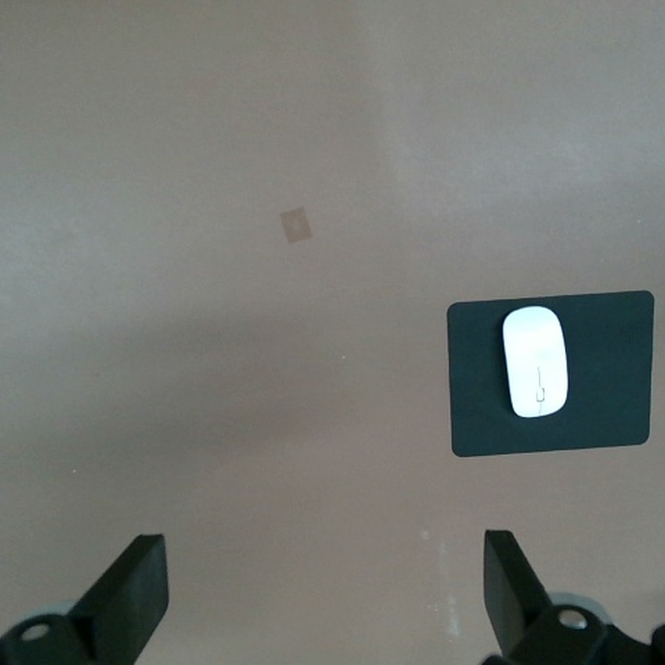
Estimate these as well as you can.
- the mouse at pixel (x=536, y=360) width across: 5.8 centimeters
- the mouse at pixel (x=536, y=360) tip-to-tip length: 11.1 centimeters
